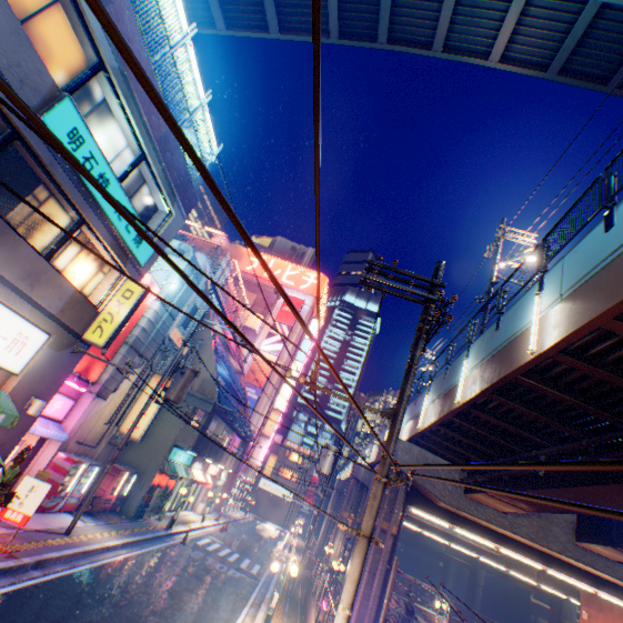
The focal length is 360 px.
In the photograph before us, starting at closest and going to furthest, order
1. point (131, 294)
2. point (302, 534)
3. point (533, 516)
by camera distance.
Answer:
point (131, 294)
point (533, 516)
point (302, 534)

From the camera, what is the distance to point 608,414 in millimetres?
9679

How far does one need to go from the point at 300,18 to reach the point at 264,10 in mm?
2030

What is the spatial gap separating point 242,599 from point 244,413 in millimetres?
24025

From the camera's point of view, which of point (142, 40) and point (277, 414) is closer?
point (142, 40)

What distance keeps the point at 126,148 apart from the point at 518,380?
13768mm

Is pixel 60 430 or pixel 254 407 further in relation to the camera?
pixel 254 407

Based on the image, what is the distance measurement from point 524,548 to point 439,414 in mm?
10505

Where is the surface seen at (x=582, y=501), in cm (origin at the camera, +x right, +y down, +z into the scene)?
(908, 637, 1231)

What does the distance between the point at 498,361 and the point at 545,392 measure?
1.46 metres

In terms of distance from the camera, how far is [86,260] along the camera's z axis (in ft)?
36.4

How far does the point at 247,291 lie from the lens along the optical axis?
162 feet

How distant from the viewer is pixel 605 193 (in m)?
7.99

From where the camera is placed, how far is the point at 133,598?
11.1 metres

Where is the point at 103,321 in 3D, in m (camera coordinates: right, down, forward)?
(-6.88, 0.33, 11.56)

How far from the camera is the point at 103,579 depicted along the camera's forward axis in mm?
11327

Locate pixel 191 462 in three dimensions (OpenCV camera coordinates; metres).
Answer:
(-8.54, 10.70, 25.15)

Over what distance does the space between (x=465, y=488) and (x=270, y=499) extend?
50410 mm

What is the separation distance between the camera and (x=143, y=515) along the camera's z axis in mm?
20397

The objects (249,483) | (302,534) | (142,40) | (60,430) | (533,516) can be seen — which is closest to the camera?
(142,40)

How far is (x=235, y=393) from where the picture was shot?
116ft

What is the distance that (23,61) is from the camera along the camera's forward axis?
7087mm

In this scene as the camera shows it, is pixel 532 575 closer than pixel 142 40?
No
